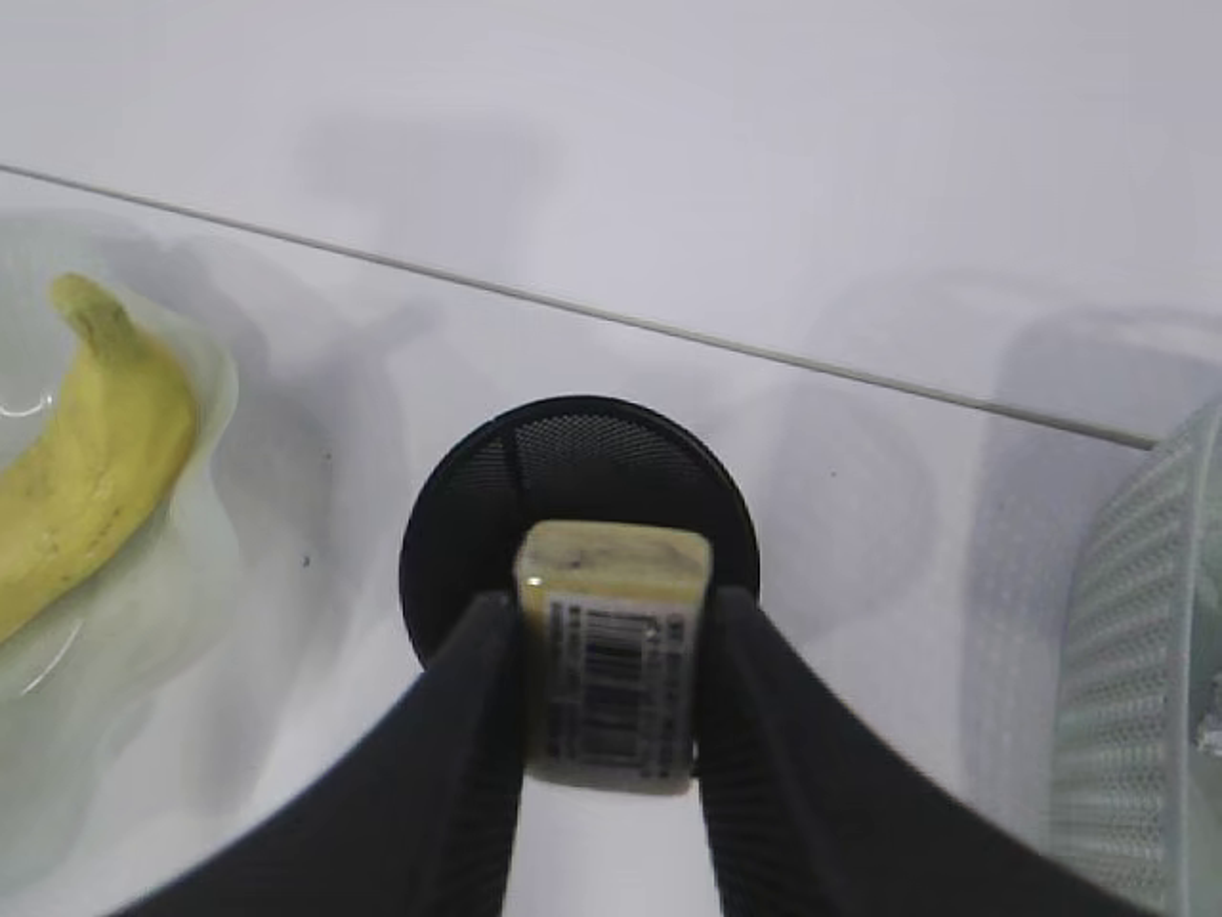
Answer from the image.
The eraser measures 19 millimetres across.
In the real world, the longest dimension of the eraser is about 32 millimetres.
